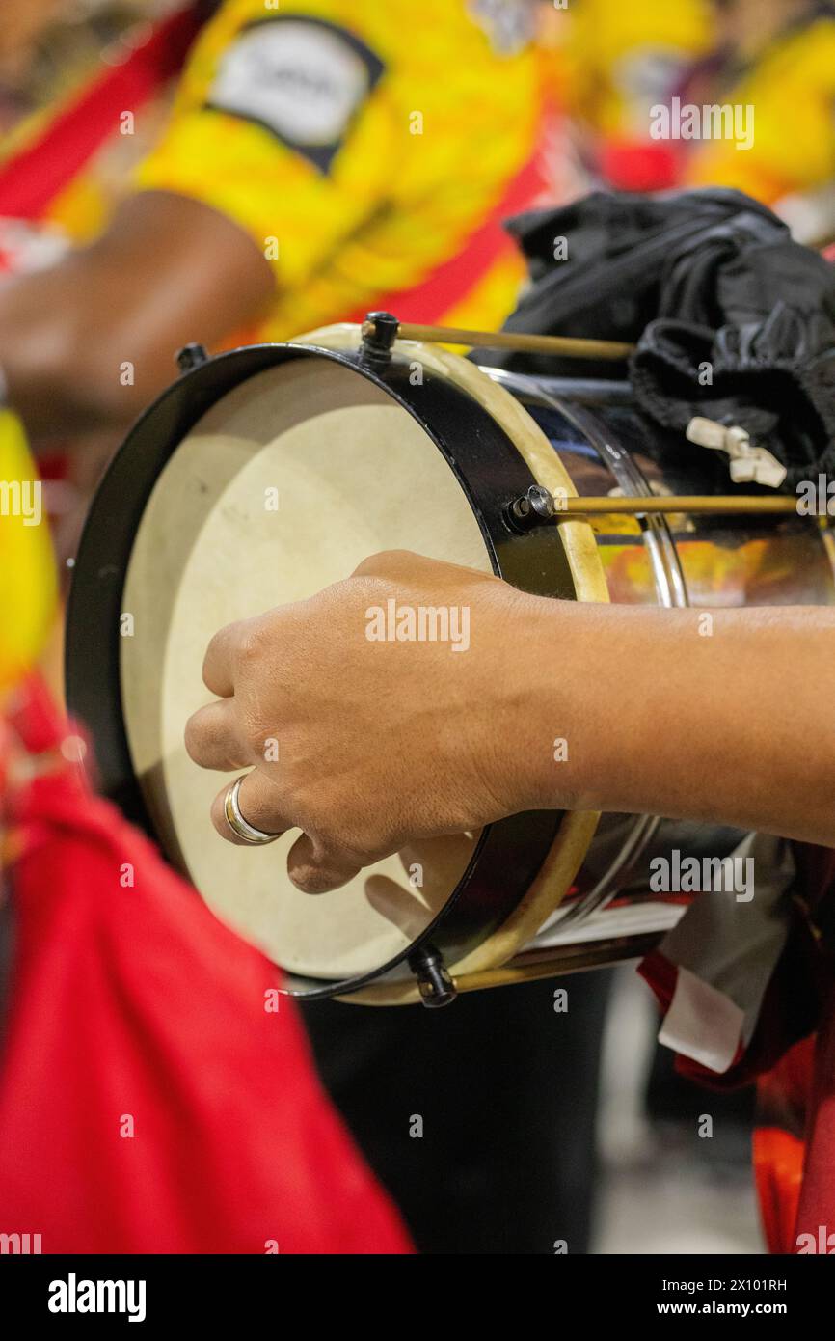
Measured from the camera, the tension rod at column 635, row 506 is 61.6cm away.
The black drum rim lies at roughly 71.7cm from the camera.
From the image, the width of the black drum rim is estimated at 20.8cm.
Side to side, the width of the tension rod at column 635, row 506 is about 0.5cm.
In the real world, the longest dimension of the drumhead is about 19.6cm.
